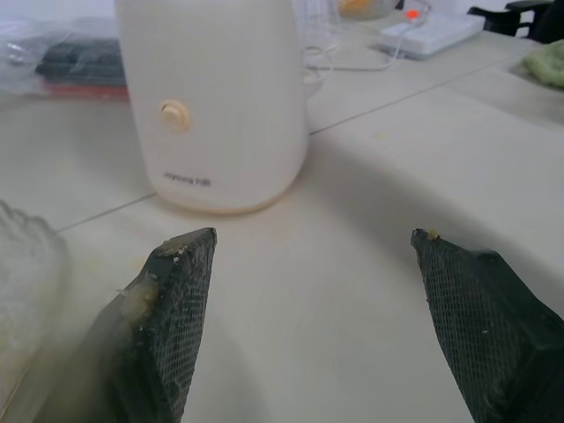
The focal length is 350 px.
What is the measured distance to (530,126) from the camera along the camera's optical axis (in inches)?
14.28

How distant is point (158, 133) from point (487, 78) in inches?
17.58

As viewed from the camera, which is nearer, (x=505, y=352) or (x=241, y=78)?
(x=505, y=352)

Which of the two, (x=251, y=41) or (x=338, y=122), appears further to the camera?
(x=338, y=122)

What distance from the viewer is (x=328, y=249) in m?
0.236

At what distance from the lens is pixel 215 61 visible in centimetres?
19.8

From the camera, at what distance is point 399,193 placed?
0.280 metres

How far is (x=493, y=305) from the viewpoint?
6.4 centimetres

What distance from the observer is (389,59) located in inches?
20.56

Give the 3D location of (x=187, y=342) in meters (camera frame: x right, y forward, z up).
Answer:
(-0.020, 0.074, -0.028)

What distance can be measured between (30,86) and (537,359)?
55.2 centimetres

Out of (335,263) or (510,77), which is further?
(510,77)

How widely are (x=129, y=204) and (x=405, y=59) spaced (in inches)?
17.88

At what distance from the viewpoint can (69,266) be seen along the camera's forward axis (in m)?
0.235

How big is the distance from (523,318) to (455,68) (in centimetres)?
52.8

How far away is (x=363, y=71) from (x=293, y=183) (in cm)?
27.9

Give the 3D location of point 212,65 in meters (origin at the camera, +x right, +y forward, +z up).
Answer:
(-0.040, 0.199, 0.086)

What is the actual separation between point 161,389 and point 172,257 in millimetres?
25

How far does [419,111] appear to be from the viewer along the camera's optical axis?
391 millimetres

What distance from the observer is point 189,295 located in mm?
76

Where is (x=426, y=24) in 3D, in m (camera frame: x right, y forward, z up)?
(0.241, 0.565, 0.314)

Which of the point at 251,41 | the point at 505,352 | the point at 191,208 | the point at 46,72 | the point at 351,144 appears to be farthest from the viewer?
the point at 46,72

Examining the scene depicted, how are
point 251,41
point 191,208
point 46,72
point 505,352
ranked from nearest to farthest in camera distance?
point 505,352
point 251,41
point 191,208
point 46,72
